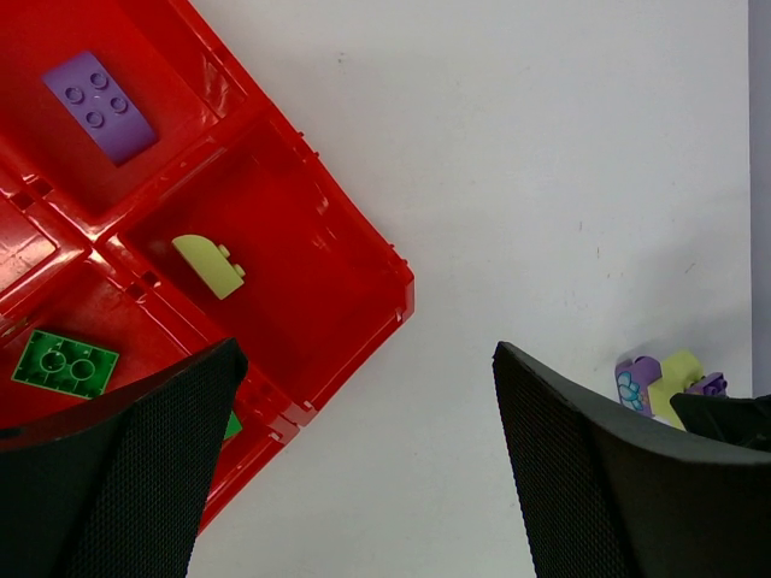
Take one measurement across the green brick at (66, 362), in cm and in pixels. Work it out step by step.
True size ≈ 3.2 cm
Edges: (57, 392), (73, 339)
Size in pixels = sqrt((73 - 57)^2 + (392 - 339)^2) = 55 px
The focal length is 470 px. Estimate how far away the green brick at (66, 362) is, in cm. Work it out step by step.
Distance = focal length * true size / size in pixels = 470 * 3.2 / 55 = 27.3 cm
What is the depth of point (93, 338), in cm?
29.7
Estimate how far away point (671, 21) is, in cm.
49.4
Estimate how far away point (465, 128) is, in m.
0.403
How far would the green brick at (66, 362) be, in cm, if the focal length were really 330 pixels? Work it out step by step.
Distance = focal length * true size / size in pixels = 330 * 3.2 / 55 = 19.2 cm
